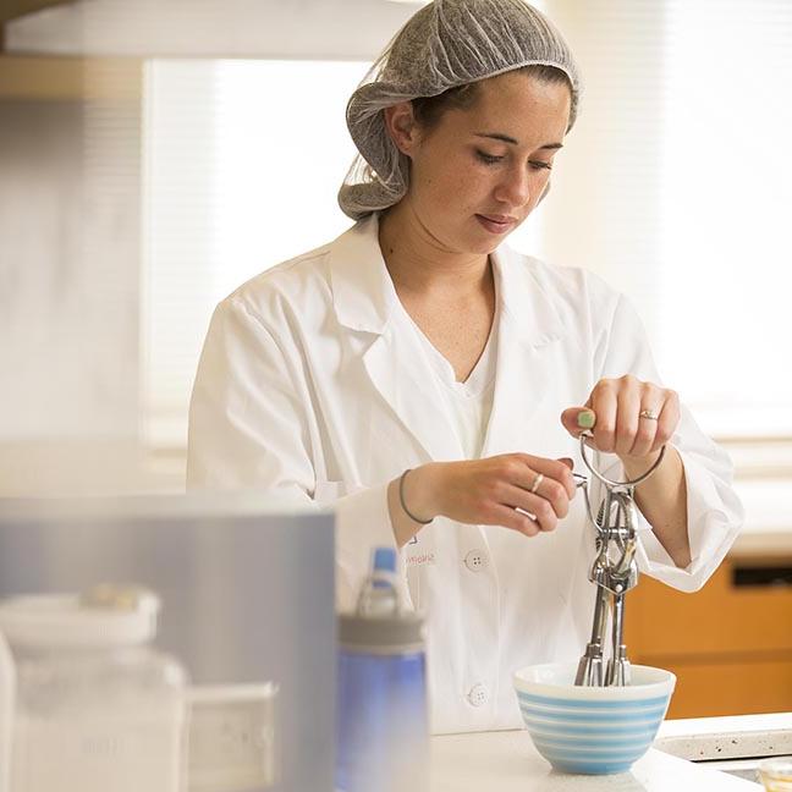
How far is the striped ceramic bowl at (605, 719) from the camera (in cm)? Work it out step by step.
Opposite edges: (514, 685), (675, 685)
Real span ≈ 12.5 cm
Span in pixels = 675 - 514 = 161 px
Focal length ≈ 2480 px
Distance from the camera = focal length · real span / span in pixels = 2480 · 12.5 / 161 = 192.5 cm
